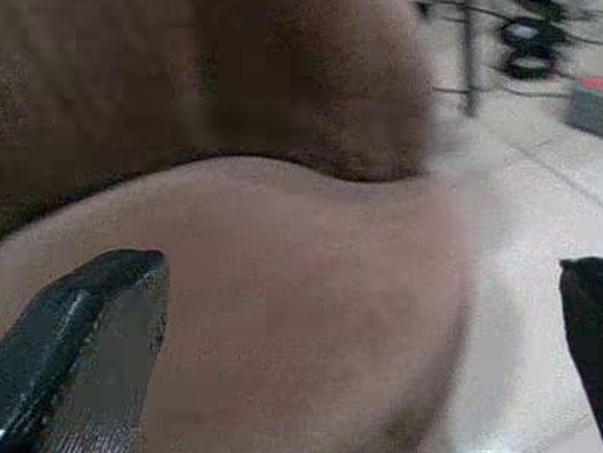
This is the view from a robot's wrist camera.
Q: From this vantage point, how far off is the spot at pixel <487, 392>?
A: 910mm.
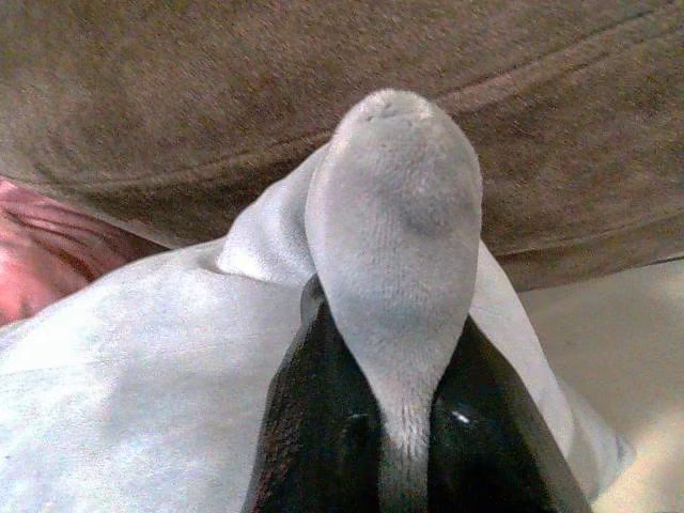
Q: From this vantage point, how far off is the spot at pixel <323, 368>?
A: 60mm.
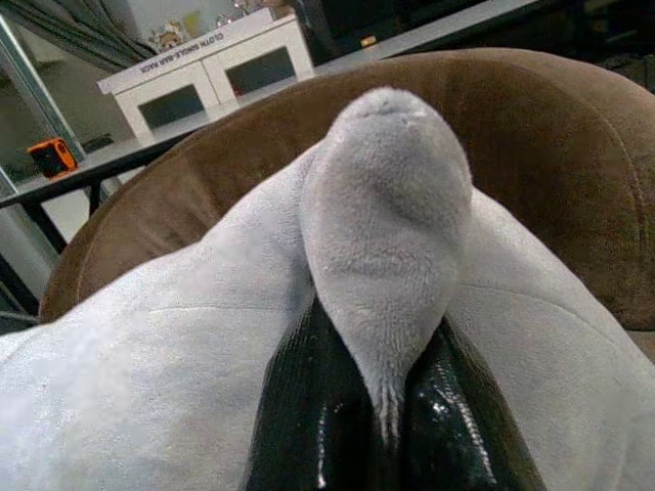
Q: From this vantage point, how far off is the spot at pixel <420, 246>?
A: 63mm.
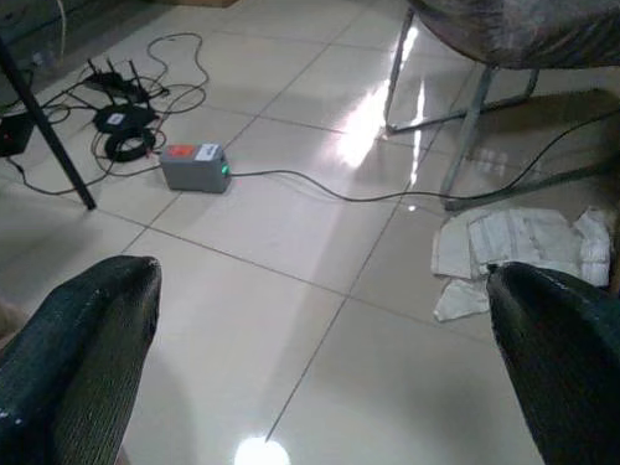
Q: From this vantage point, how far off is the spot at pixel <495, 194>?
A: 1191mm.
